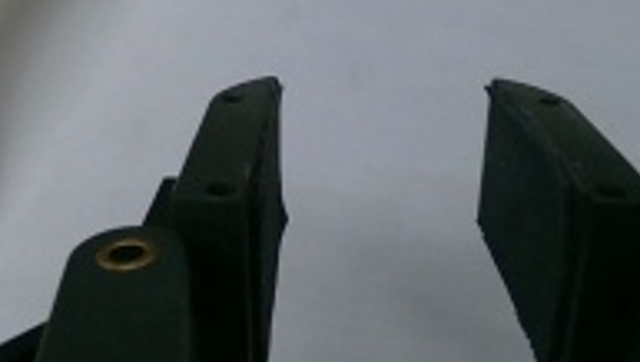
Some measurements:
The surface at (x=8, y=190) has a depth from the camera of 0.175 m.
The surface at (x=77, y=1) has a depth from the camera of 0.213 m.
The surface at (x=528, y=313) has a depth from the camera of 0.091 m.
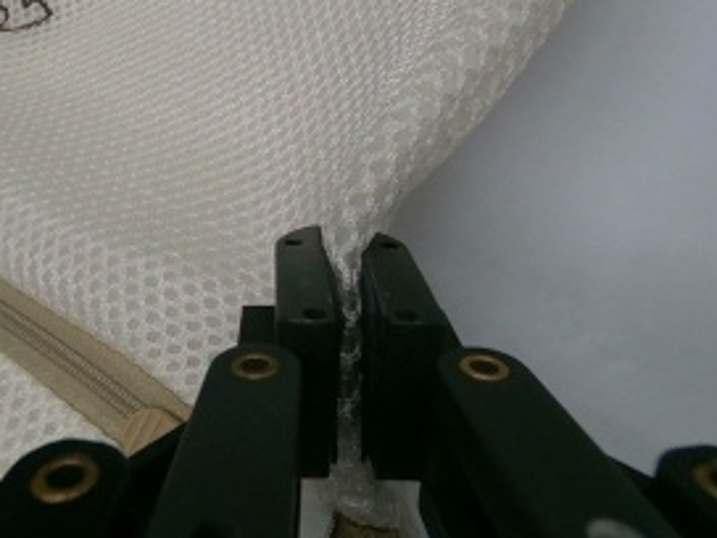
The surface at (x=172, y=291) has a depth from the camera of 0.114 m.
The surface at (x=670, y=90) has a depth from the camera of 0.147 m.
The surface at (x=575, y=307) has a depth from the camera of 0.122 m.
